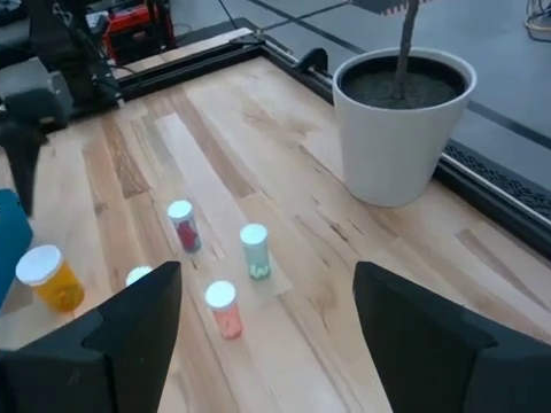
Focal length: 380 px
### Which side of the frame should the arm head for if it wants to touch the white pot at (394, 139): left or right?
right

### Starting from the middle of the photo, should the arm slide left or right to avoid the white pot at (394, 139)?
left

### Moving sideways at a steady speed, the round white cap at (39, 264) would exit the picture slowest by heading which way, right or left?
right

